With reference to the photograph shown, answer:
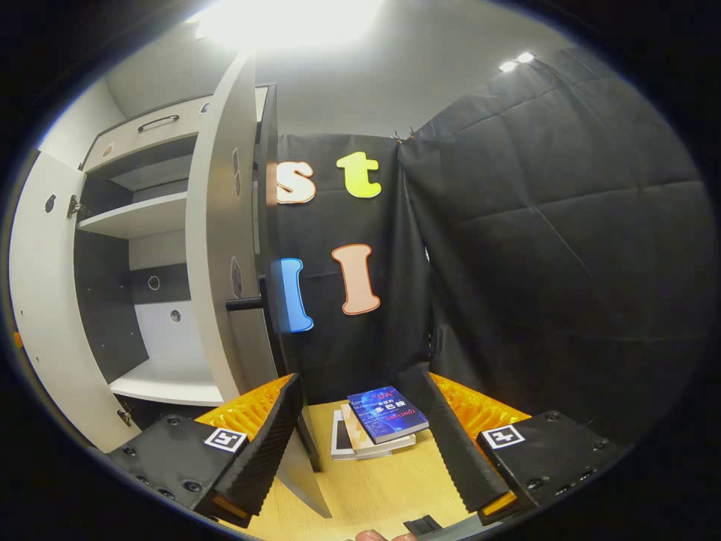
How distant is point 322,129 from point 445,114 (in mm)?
603

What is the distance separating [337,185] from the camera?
98.4 cm

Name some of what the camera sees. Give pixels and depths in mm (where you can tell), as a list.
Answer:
- black cloth wall [553,249]: 452 mm
- pale wooden floor [373,488]

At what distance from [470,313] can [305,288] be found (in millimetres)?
623

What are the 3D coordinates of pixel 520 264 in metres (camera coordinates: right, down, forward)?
(0.441, -0.023, 0.558)

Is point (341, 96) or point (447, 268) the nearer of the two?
point (447, 268)

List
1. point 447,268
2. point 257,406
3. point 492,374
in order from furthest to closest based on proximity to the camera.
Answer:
point 447,268 > point 492,374 > point 257,406

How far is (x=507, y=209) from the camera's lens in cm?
57.2

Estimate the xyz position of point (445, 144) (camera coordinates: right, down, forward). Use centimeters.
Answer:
(32.6, -55.1, 76.9)

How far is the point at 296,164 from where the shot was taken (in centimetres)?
90.8

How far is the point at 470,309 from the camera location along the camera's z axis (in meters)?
0.798

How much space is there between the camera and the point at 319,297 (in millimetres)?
913

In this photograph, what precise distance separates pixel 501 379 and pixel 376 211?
0.925 metres

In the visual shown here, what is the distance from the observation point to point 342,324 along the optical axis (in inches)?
37.42

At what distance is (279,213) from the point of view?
86.6cm

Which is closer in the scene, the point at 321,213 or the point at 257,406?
the point at 257,406

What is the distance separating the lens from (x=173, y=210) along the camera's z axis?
36.0cm

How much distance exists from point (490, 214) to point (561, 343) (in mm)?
467
